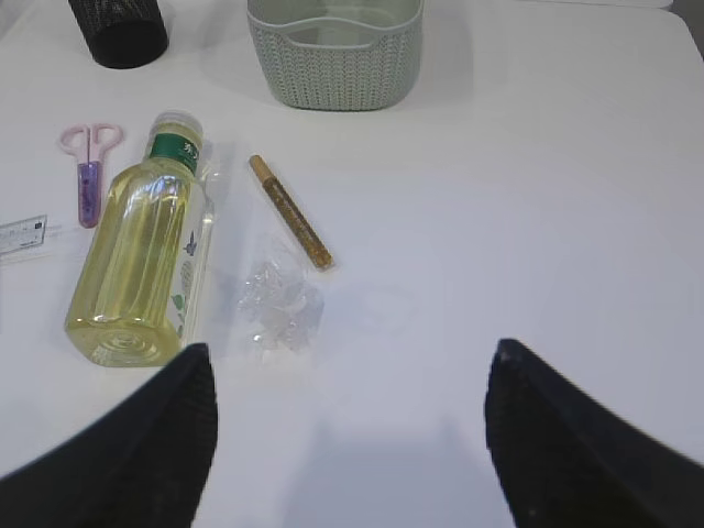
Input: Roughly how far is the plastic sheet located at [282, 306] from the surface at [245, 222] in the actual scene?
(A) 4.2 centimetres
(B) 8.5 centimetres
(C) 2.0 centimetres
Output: B
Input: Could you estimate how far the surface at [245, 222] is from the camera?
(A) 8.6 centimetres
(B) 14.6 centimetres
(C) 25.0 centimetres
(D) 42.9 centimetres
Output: D
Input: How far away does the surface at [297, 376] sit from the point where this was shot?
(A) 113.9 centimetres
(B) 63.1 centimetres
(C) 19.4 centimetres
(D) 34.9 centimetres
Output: D
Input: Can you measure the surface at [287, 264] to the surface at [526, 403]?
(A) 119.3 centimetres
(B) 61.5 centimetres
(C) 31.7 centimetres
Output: C
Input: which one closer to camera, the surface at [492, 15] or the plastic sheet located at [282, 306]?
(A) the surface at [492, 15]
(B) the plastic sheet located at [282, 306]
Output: B
